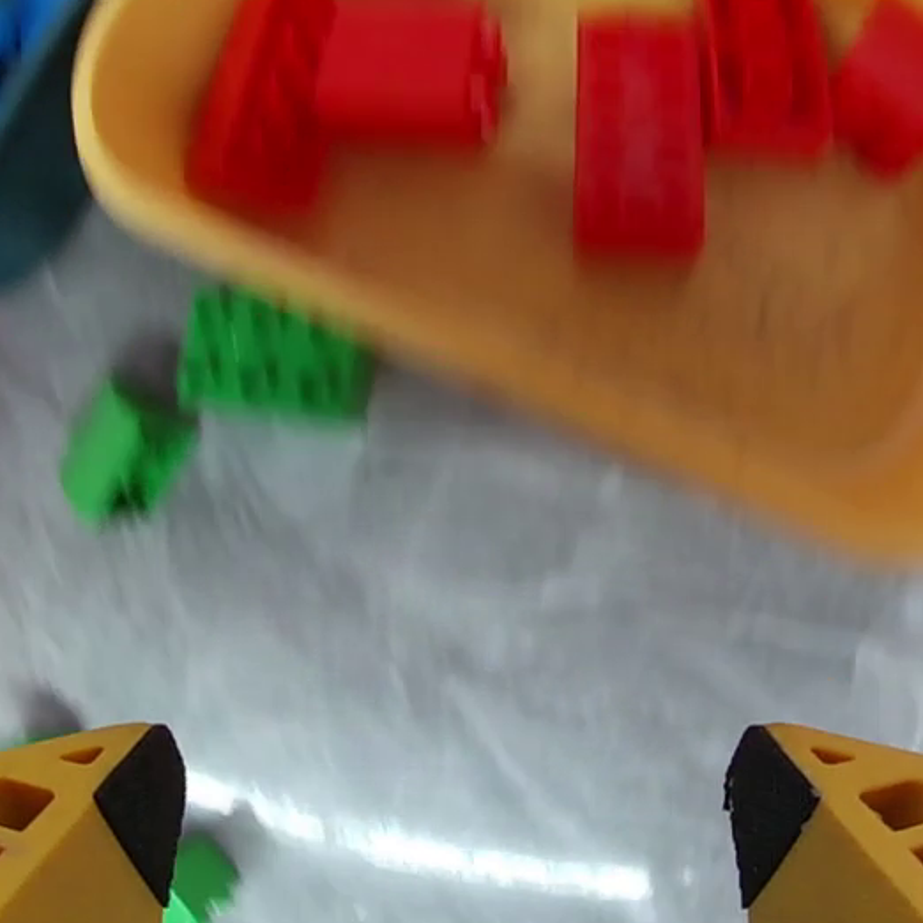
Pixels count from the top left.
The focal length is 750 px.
**Estimate the vertical offset, in the end effector's frame, from the end-effector axis to the yellow tub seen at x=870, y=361.**
16 millimetres up

**How big is the gap between the gripper tips and the small green brick seen at x=129, y=448?**
124 millimetres

**I need the approach-axis distance from the fingertips to the yellow tub.**
101 millimetres

**do i go right to grab the yellow tub? (yes/no)**
Yes

